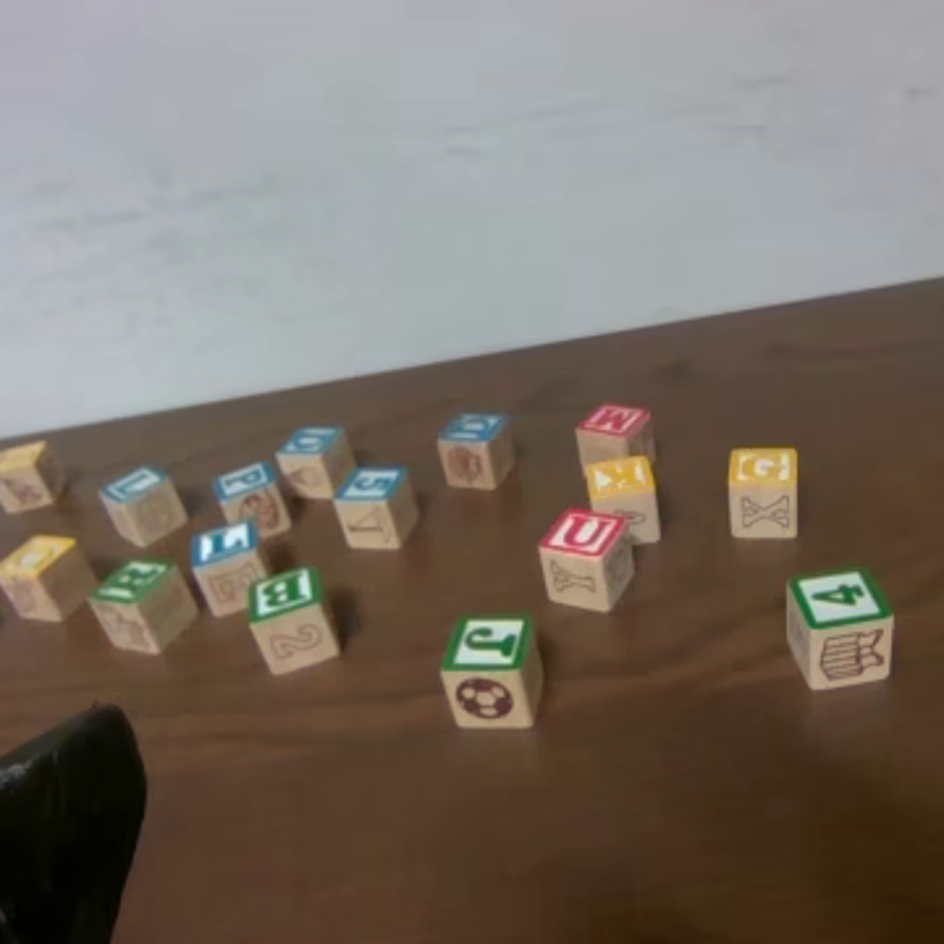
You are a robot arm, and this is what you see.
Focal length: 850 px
Q1. The block at x=840, y=617 less wide than 2in? Answer yes or no.
A1. Yes

Q2. Depth reading at the cube at x=292, y=628 in inches? Just the number.
A2. 14.0

Q3. What depth would a depth sensor at the camera report for the block at x=840, y=617 in inches? Just the number.
A3. 11.9

Q4. Could you tell me whether the cube at x=292, y=628 would fit into a gap 2.6in wide? Answer yes or no.
A4. Yes

Q5. How far is the block at x=840, y=617 from the cube at x=292, y=628 in inches? Just the number.
A5. 8.6

